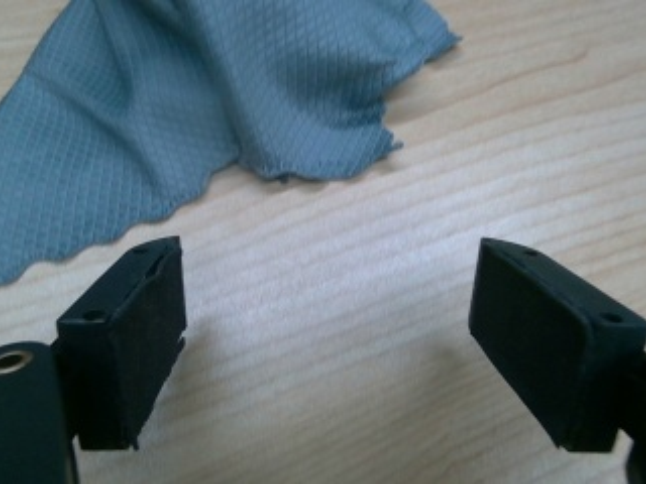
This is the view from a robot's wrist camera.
Along the viewing direction, how far away is the spot at pixel (493, 224)? Round it.
13 cm
For the spot at pixel (525, 95) and the spot at pixel (186, 456), which is farther from the camera?
The spot at pixel (525, 95)
Range to the spot at pixel (584, 43)? Round it.
18 cm
Is the spot at pixel (239, 392) in front of the spot at pixel (170, 79), as seen from the camera? Reply YES or NO.
YES
Now find how far the spot at pixel (584, 43) is from the spot at pixel (170, 79). Round it.
16 cm
depth from camera for the spot at pixel (412, 283)
Round it.
12 cm
Measure the spot at pixel (493, 224) to the spot at pixel (186, 456), straight line. Round it.
10 cm
